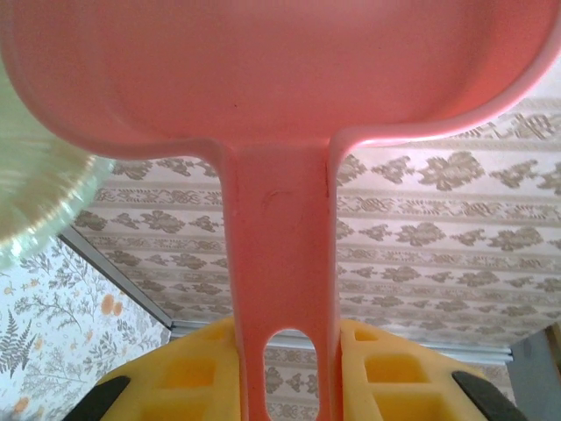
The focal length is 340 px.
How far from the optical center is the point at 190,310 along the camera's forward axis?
93.0cm

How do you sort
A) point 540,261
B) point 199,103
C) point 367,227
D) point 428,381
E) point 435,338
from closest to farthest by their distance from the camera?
point 428,381
point 199,103
point 367,227
point 540,261
point 435,338

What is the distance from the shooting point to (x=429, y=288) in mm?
670

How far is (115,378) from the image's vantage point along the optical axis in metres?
0.064

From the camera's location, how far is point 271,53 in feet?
0.329

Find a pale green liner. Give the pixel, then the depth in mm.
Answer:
(35,202), 143 mm

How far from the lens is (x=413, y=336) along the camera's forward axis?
933mm

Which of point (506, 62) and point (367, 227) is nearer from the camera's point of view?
point (506, 62)

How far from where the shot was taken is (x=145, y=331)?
824 millimetres

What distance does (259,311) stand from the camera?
0.251 feet

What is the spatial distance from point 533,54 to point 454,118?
27 millimetres

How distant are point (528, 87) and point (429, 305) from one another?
75.6 cm

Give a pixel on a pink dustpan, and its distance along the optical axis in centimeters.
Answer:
(280, 71), 10.1 centimeters

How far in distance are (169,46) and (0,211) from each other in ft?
0.313

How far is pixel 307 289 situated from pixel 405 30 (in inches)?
3.08

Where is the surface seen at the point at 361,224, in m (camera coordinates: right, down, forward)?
(0.116, 0.019, 0.506)

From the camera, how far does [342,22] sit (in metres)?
0.098

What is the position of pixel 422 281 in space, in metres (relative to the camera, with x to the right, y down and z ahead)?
(0.263, 0.135, 0.647)

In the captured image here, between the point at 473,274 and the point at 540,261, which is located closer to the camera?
the point at 540,261
